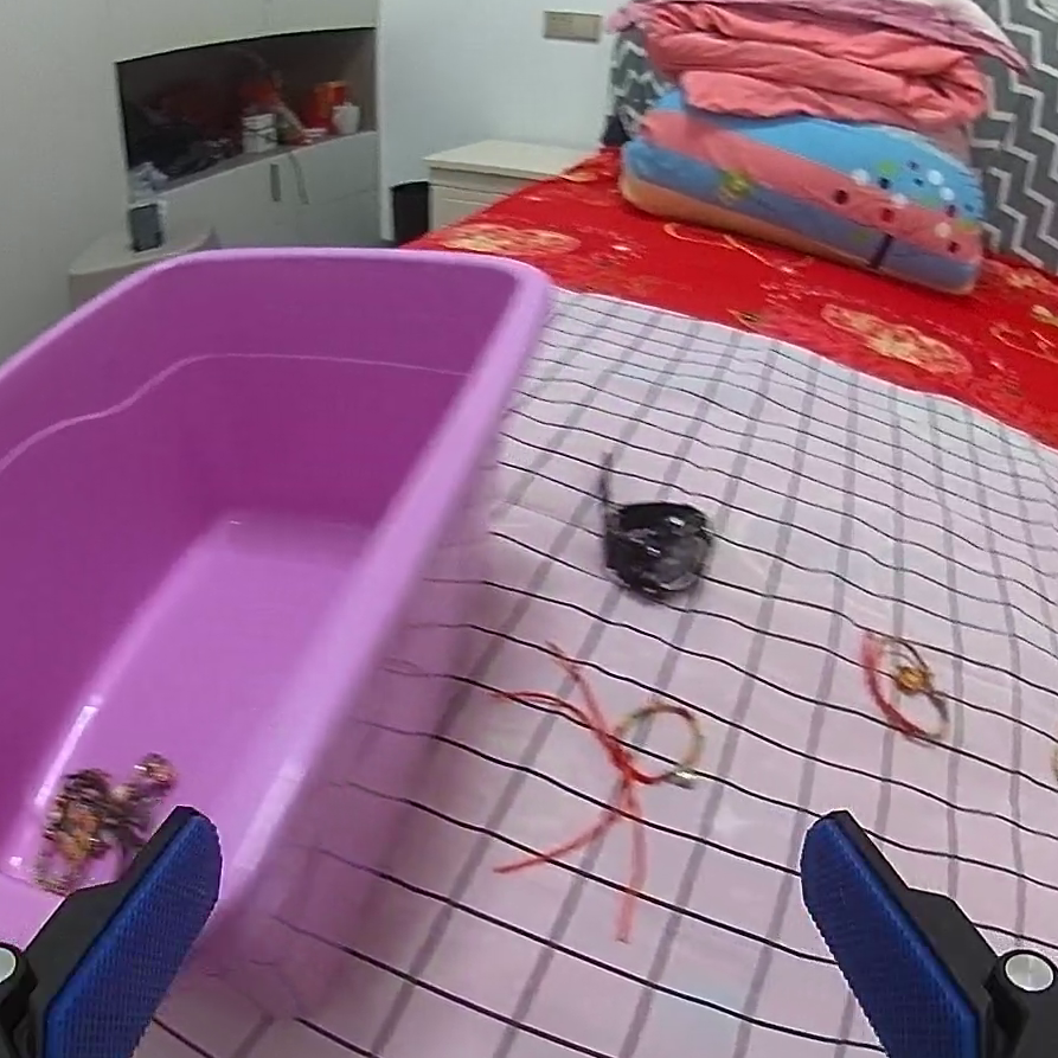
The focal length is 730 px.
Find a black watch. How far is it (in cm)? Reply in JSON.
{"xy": [655, 545], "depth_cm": 42.2}
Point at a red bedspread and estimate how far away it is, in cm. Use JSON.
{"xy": [1044, 340], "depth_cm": 95.4}
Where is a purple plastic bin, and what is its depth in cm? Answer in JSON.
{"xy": [229, 318], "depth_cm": 38.5}
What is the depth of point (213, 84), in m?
1.662
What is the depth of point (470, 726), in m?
0.365
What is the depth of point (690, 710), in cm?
38.3
